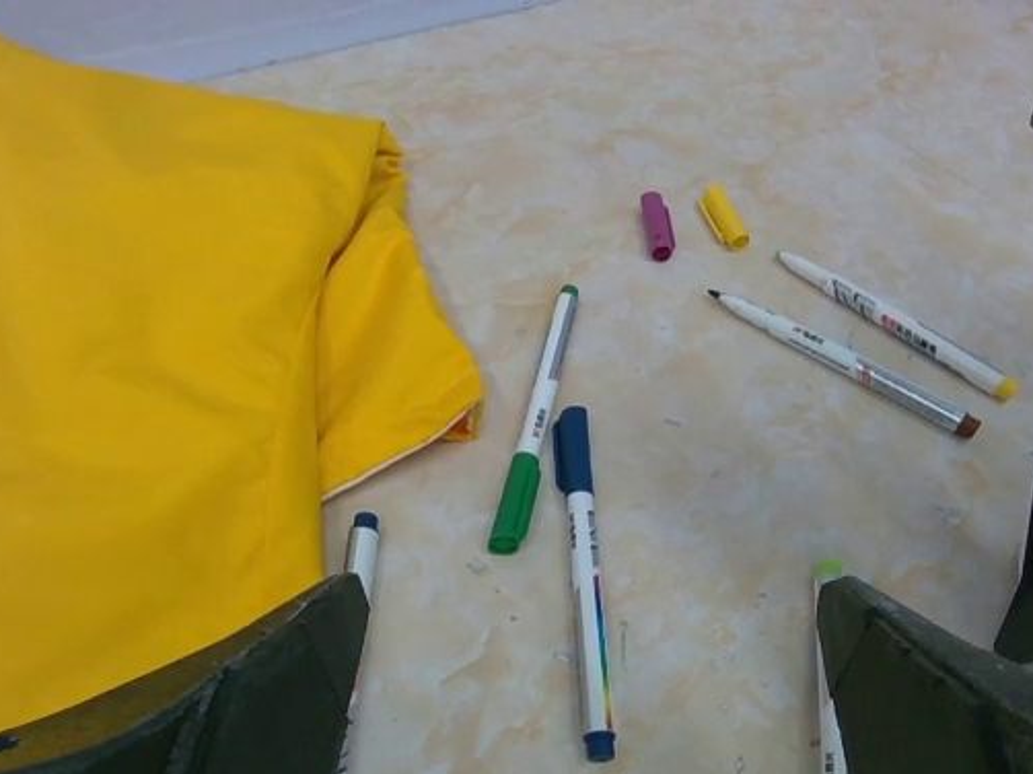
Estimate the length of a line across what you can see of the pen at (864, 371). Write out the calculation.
True size ≈ 13.1 cm
Edge pixels: (716, 290), (974, 431)
Size in the image = sqrt((974 - 716)^2 + (431 - 290)^2) = 294 px
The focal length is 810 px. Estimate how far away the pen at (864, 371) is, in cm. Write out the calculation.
Depth = focal length * true size / size in the image = 810 * 13.1 / 294 = 36.1 cm
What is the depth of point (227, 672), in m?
0.10
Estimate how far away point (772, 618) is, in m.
0.29
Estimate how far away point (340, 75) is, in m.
0.47
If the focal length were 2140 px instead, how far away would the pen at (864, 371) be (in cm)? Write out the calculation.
Depth = focal length * true size / size in the image = 2140 * 13.1 / 294 = 95.4 cm
